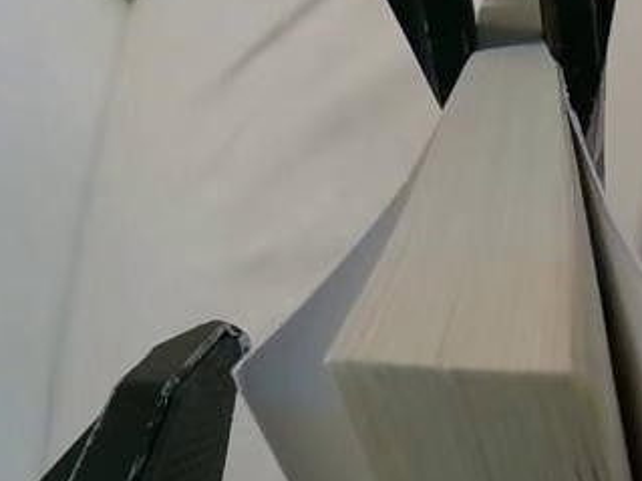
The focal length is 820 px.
Between pixel (73,246) and pixel (234,137), the one more in the foreground is pixel (234,137).
The range from the camera to pixel (214,451) is 97 millimeters.
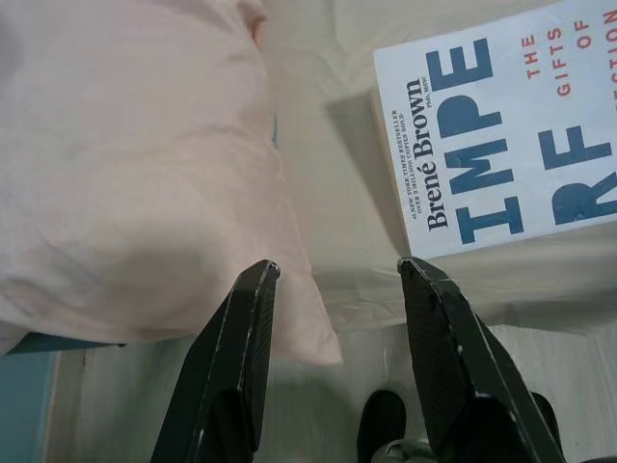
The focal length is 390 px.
Between pixel (432,163) and pixel (134,211), the one more in the foreground is pixel (134,211).
The range from the camera to pixel (6,81) is 210 millimeters.
